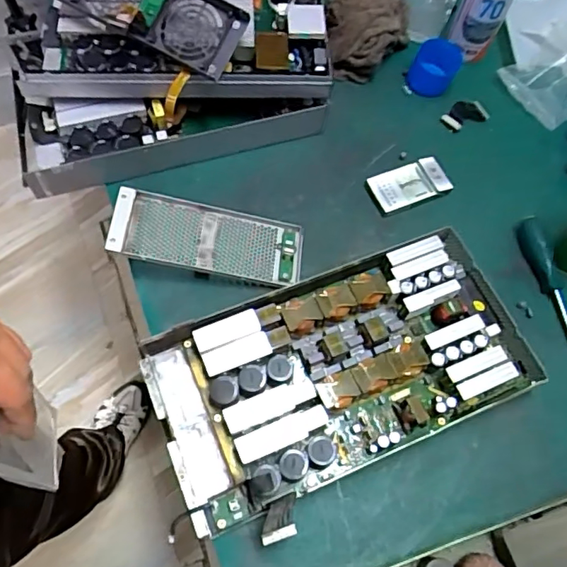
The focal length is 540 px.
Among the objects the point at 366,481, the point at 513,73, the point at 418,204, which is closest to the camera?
the point at 366,481

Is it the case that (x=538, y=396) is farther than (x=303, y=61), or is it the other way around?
(x=303, y=61)

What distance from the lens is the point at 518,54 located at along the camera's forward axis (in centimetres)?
82.5

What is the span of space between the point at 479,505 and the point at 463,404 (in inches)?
4.05

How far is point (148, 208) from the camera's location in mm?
636

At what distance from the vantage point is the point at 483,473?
1.861ft

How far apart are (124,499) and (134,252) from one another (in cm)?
82.4

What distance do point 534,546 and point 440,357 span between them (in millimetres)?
196

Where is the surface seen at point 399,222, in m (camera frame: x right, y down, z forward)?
(0.148, -0.078, 0.694)

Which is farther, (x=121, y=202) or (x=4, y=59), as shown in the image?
(x=4, y=59)

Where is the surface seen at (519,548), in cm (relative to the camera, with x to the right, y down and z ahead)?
(22.3, 25.0, 51.0)

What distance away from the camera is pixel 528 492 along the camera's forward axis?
564 millimetres

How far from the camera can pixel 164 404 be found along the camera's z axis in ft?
1.920

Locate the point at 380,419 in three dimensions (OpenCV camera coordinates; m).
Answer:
(0.105, 0.147, 0.587)

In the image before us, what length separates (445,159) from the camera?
0.732 metres

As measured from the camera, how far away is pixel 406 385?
60.1 cm

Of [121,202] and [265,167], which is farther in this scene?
[265,167]

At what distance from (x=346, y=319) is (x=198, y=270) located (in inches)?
7.08

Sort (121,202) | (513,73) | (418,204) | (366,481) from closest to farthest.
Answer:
(366,481), (121,202), (418,204), (513,73)

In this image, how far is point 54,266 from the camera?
144.7 cm

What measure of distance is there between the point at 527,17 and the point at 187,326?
731 millimetres

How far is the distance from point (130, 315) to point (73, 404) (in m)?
0.267

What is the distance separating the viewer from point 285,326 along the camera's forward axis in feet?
1.927
